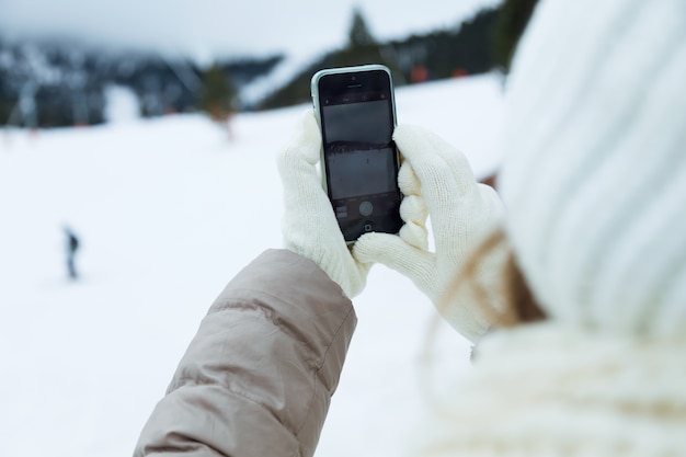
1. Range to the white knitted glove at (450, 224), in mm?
554mm
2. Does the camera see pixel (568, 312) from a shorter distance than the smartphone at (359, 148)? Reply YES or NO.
YES
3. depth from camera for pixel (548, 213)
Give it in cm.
30.0cm
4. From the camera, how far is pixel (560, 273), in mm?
299mm
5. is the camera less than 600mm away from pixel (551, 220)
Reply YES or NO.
YES
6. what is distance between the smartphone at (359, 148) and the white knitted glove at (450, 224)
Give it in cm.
9.4cm
